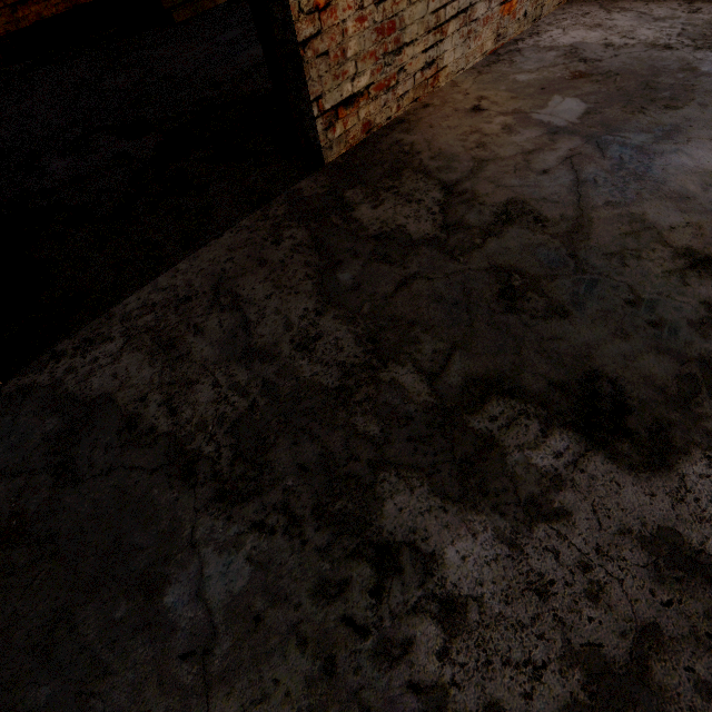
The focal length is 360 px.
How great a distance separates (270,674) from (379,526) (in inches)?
21.3

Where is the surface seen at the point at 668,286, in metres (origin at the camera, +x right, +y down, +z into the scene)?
(1.44, -0.32, 1.64)

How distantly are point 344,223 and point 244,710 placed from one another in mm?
2238

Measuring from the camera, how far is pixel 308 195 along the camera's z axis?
245 centimetres

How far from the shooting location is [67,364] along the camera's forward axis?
1933mm

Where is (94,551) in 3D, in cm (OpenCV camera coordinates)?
(-102, 76, 138)

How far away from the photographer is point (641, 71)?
267cm

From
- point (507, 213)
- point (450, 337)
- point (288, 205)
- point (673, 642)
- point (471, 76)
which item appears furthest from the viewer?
point (471, 76)

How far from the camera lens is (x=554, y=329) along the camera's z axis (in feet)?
5.26

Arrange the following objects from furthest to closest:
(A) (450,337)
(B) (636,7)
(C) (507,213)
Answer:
1. (B) (636,7)
2. (C) (507,213)
3. (A) (450,337)

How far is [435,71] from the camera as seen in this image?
9.46ft

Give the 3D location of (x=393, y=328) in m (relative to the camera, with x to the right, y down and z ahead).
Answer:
(0.18, -0.13, 1.74)

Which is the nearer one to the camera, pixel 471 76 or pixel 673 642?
pixel 673 642

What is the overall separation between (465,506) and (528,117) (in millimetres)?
2740

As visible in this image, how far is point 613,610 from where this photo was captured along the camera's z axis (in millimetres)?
1063

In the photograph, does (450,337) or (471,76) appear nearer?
(450,337)

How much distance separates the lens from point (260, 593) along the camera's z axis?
4.01ft

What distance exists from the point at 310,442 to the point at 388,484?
1.20 feet

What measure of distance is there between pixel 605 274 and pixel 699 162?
1094mm

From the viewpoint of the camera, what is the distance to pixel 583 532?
3.87ft

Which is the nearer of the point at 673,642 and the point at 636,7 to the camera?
the point at 673,642

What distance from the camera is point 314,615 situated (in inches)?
45.9

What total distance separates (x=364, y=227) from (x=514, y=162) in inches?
42.8
